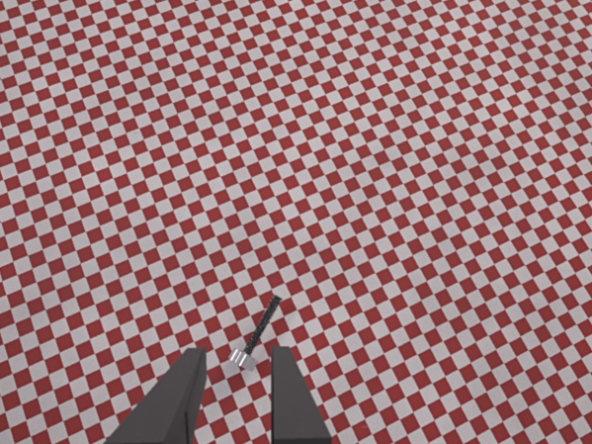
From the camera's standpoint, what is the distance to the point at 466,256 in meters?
0.254

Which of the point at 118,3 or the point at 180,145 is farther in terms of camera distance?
the point at 118,3

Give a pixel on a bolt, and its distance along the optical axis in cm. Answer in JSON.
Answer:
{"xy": [255, 337], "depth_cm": 22.7}

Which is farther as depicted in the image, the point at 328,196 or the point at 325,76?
the point at 325,76

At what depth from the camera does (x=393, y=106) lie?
10.98 inches

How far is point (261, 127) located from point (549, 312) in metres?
0.200

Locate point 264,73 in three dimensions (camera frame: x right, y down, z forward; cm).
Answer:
(-2.0, -9.5, 28.2)

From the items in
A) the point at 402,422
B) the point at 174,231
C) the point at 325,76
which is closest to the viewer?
the point at 402,422

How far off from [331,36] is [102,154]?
165 mm

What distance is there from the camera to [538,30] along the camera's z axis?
300 mm

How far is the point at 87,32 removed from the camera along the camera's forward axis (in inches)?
11.20

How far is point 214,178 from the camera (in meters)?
0.260

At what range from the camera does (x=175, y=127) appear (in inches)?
10.57

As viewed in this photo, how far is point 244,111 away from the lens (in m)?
0.274

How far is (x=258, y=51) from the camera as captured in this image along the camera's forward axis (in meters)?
0.286

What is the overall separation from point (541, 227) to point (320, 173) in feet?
0.445

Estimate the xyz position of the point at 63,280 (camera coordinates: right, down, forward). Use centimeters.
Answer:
(-12.8, 3.2, 24.0)

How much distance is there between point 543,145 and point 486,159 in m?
0.039
